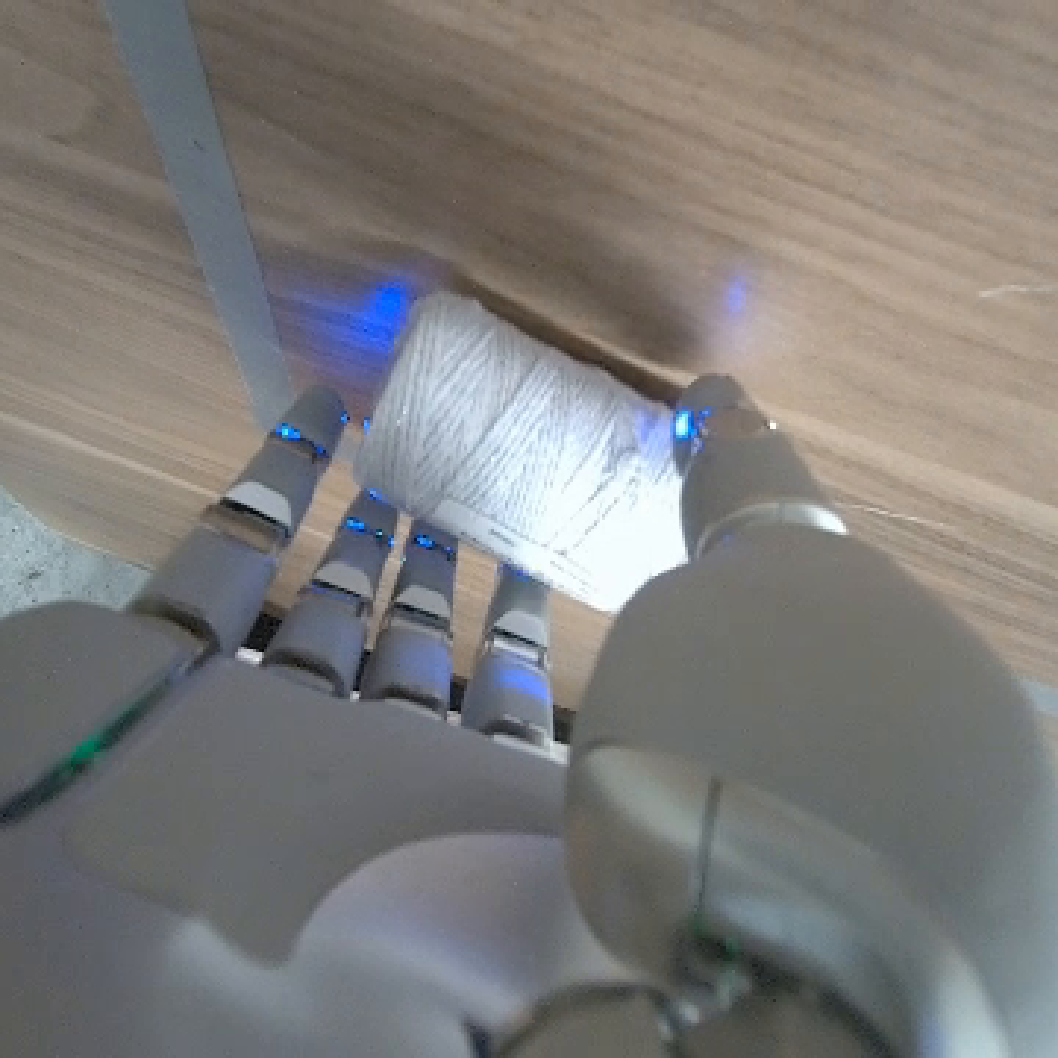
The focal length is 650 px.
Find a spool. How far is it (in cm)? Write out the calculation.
Position in the image: (495, 465)
Edge pixels: (488, 551), (584, 366)
Apparent span = √((584 − 488)² + (551 − 366)²) = 208 px
True span ≈ 4.5 cm
Distance from the camera = focal length × true span / apparent span = 650 × 4.5 / 208 = 14.1 cm
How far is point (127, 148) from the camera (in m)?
0.16
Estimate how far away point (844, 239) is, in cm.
12.4
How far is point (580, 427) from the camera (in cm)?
14.3
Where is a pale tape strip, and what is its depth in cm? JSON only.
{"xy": [204, 204], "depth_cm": 16.5}
